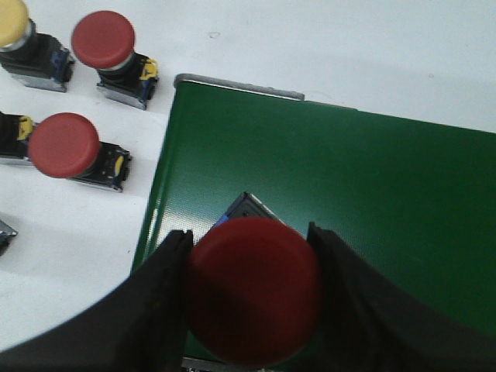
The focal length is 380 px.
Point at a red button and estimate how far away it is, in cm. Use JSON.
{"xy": [64, 142], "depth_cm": 21.3}
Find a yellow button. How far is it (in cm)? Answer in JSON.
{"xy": [14, 15], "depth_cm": 23.1}
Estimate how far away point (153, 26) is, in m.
0.315
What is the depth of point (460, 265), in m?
0.211
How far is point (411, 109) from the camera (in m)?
0.305
